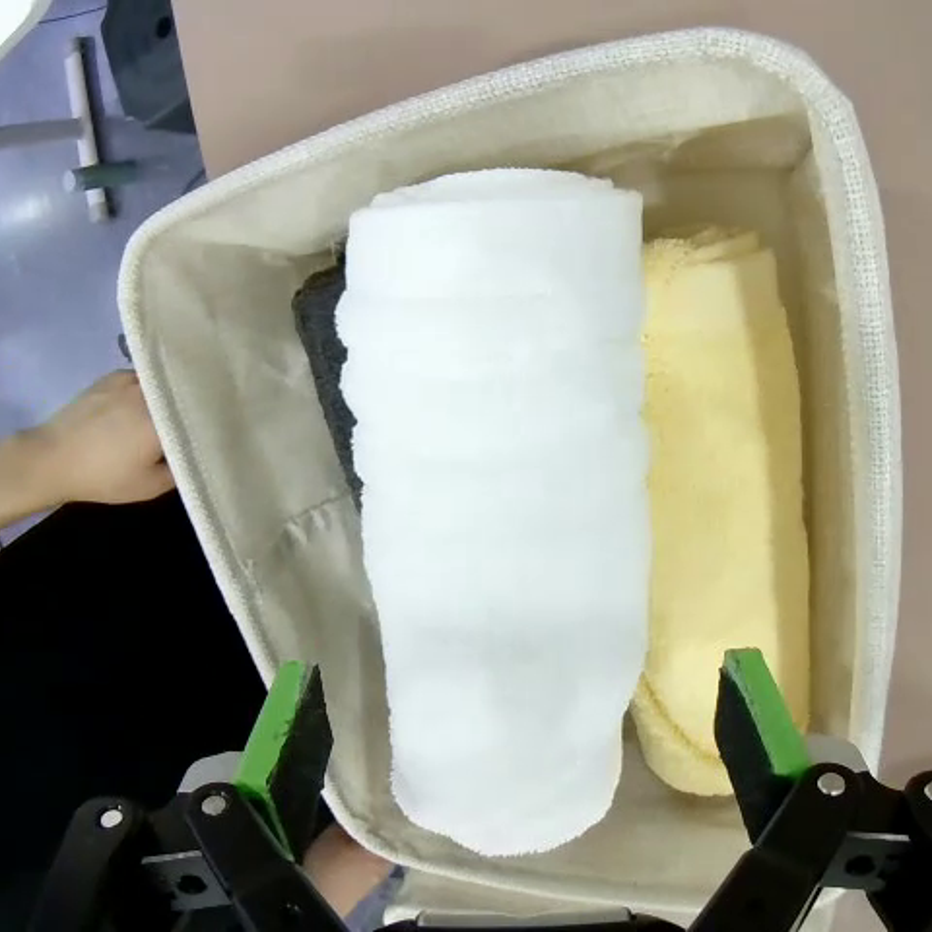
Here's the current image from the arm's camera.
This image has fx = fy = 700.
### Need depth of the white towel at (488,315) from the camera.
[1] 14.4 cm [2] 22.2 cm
[1]

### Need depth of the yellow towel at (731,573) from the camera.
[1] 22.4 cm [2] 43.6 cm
[1]

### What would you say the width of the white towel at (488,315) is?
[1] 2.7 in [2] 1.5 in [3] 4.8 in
[1]

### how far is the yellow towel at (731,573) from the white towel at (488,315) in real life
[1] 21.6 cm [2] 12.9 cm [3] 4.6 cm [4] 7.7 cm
[2]

